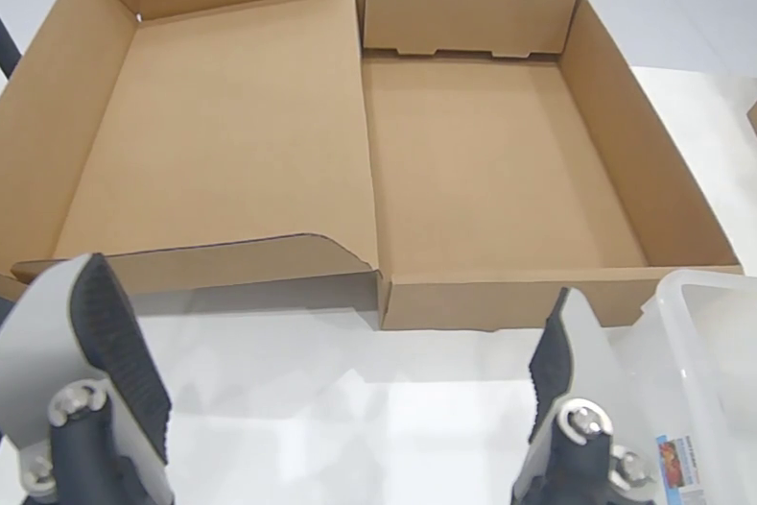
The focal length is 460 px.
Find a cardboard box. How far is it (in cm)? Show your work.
Location: (198, 119)
Edge pixels: (1, 98), (678, 154)
Apparent size = √((678 - 1)² + (154 - 98)²) = 679 px
Actual size ≈ 45.9 cm
Depth = focal length × actual size / apparent size = 460 × 45.9 / 679 = 31.1 cm
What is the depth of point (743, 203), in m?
0.366
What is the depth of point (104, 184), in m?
0.324
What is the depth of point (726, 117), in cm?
41.9
